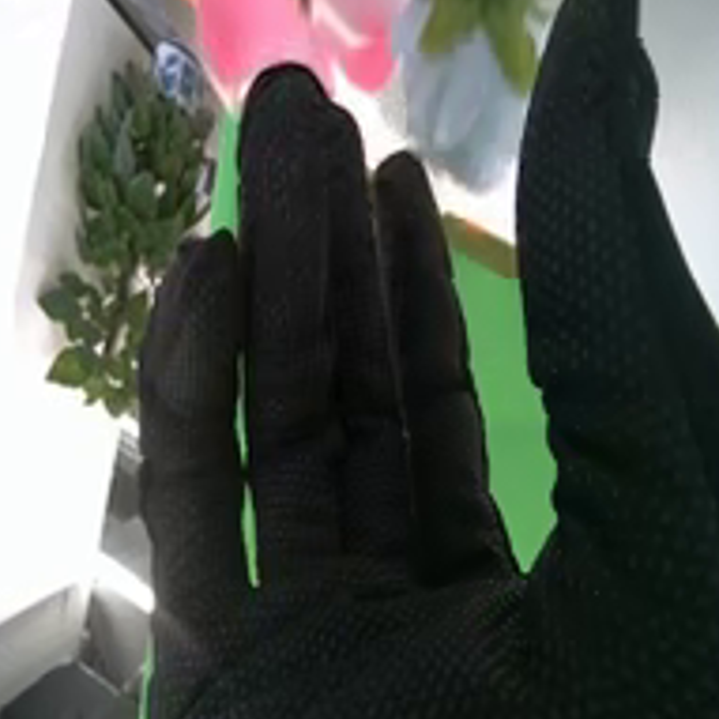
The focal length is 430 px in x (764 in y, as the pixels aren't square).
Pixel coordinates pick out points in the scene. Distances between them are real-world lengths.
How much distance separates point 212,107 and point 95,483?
1725mm

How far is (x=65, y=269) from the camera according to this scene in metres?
2.549

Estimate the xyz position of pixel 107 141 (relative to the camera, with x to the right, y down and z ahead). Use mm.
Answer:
(-1549, -754, 2540)

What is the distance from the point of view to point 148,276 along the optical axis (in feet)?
9.099

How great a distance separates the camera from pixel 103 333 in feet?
8.678

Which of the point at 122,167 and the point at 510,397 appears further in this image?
the point at 122,167

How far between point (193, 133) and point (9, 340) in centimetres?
126.4

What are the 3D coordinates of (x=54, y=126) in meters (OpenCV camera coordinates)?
(-1.759, -0.757, 2.373)

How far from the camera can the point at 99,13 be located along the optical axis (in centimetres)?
246.4

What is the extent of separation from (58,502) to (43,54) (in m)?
1.612

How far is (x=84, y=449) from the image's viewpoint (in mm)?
2878

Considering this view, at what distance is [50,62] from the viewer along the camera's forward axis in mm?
2302

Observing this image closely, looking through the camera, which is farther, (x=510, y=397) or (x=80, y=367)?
(x=80, y=367)

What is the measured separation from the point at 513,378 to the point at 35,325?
8.938 ft

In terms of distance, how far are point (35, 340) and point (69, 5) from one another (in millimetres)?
1124

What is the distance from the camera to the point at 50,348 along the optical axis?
2570 mm

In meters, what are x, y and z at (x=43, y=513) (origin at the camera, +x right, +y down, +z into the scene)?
(-2.083, 0.573, 2.753)

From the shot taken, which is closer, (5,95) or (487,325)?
(487,325)

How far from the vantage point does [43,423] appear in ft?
8.622

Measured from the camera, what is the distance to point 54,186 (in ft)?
7.970

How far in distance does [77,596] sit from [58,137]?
1.883 metres
